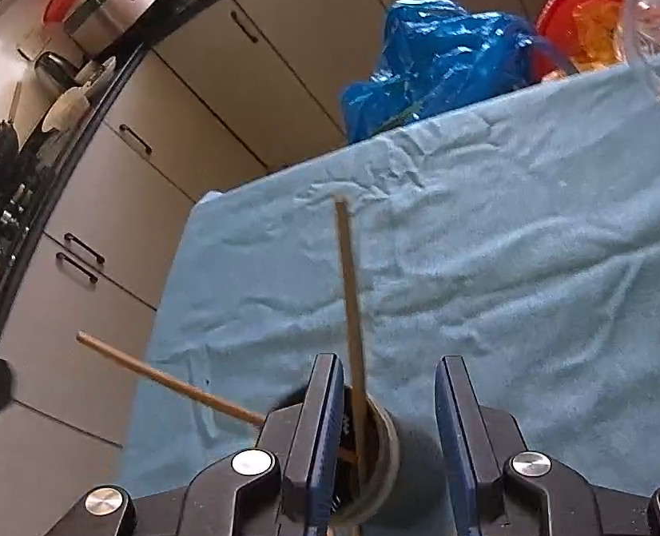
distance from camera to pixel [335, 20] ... 1.286 meters.
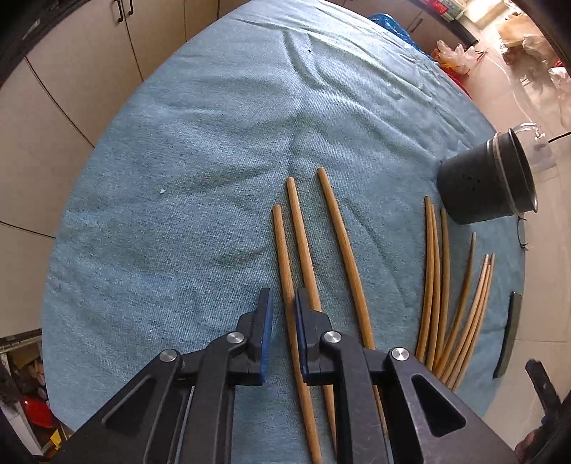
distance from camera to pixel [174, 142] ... 0.125 meters.
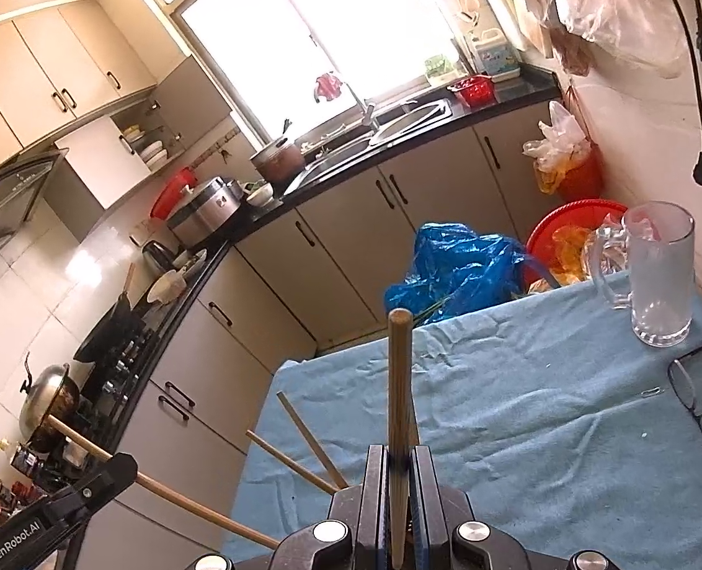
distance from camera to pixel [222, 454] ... 1.169 meters.
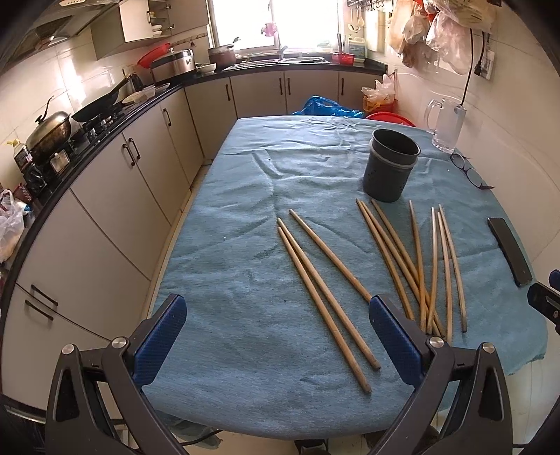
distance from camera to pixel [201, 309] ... 0.231 meters.
